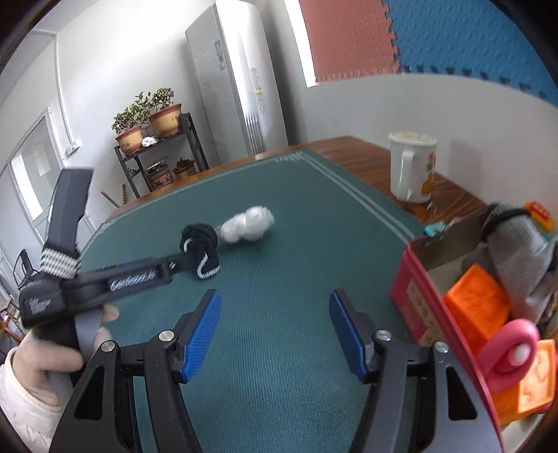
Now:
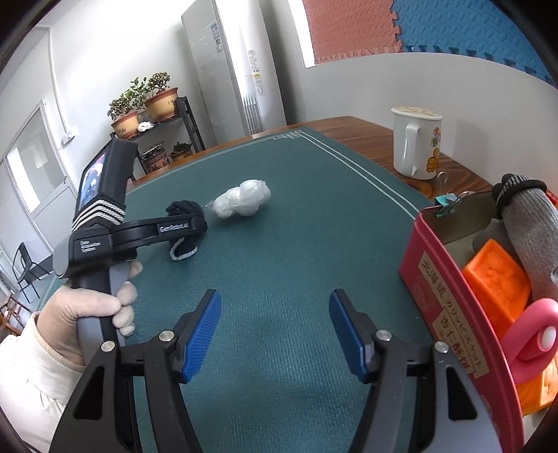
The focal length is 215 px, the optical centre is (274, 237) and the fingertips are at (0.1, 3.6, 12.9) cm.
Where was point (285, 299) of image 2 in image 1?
[287, 319]
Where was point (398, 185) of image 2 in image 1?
[393, 210]
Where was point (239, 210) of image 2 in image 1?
[245, 237]
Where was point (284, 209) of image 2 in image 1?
[286, 234]
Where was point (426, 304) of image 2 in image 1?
[413, 323]
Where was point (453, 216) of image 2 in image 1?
[441, 243]
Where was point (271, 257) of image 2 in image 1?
[275, 281]
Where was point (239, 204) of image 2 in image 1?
[246, 232]
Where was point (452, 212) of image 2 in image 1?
[441, 238]
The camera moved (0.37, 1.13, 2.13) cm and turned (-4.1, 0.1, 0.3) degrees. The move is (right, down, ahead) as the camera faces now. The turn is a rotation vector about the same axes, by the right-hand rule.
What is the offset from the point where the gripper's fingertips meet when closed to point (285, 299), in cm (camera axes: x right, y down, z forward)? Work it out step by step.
Match in image 1: (287, 319)
Lens distortion: small
Corrected for the turn = (287, 319) rotated by (4.1, -0.1, -0.3) degrees = (287, 302)
Disparity in y = 302 - 299 = 3 px, too small to triangulate
Depth: about 17.3 cm
Right of the camera: about 0.9 cm
Down from the camera: about 5.2 cm
Offset = (right, down, depth) - fingertips = (0.9, 5.2, 17.3) - (0.1, 3.6, 12.9) = (0.8, 1.6, 4.4) cm
Is that point where the fingertips would close? no
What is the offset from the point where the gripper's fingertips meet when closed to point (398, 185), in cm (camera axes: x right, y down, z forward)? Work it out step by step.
Match in image 1: (393, 210)
Lens distortion: too large to triangulate
Depth: about 25.9 cm
Right of the camera: about 17.4 cm
Down from the camera: about -7.3 cm
Offset = (right, down, depth) - fingertips = (17.4, -7.3, 25.9) - (0.1, 3.6, 12.9) = (17.3, -10.9, 13.0) cm
Is that point where the fingertips would close? no
